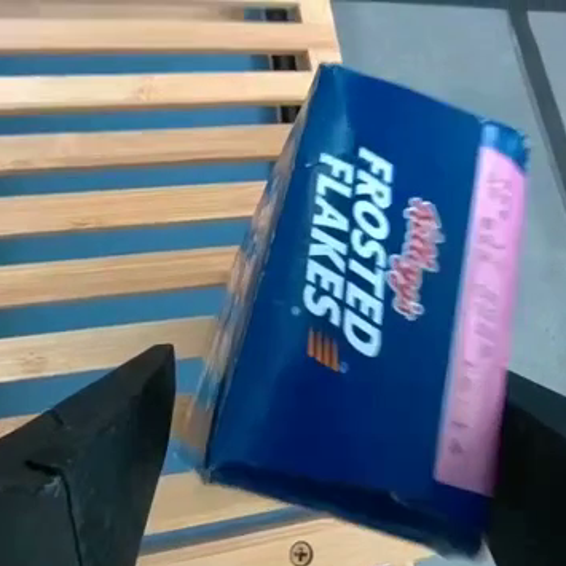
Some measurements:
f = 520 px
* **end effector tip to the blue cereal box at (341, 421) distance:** 4cm.
